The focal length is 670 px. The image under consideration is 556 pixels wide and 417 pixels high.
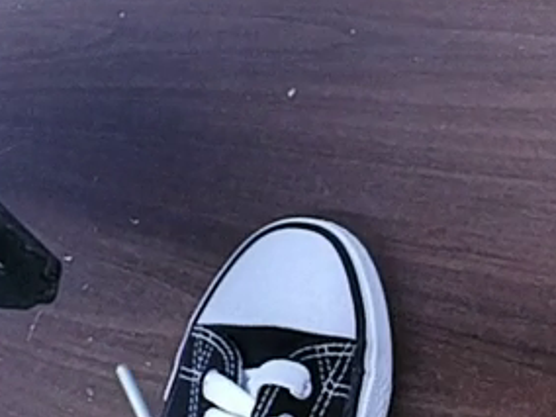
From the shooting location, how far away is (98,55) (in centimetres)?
47.7

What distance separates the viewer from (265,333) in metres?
0.243

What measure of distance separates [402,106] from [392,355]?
0.456 feet

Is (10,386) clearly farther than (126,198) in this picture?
No

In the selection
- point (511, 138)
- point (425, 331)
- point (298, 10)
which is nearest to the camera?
point (425, 331)

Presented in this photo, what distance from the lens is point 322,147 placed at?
1.116 ft

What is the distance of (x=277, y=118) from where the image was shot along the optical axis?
1.196ft

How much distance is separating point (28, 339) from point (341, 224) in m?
0.186

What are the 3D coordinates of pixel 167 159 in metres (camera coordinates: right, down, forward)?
(-0.064, -0.028, 0.383)

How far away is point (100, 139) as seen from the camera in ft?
1.376

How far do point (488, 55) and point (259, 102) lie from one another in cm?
13.1

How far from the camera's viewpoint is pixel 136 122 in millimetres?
413

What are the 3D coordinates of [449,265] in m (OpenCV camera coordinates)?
(0.073, 0.024, 0.276)

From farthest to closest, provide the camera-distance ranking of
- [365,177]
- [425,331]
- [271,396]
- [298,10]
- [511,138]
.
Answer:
[298,10] > [365,177] > [511,138] > [425,331] > [271,396]

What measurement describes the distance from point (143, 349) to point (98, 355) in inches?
1.10

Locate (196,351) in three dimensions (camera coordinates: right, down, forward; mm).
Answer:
(-32, 56, 255)

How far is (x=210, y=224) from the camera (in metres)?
0.343

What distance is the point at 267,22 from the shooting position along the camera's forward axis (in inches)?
16.38

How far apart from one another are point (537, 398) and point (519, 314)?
36 millimetres

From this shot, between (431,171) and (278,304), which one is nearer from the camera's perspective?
(278,304)

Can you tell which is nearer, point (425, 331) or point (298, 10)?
point (425, 331)

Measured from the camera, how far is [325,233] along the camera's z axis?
0.268 meters

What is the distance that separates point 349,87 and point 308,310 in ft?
0.509
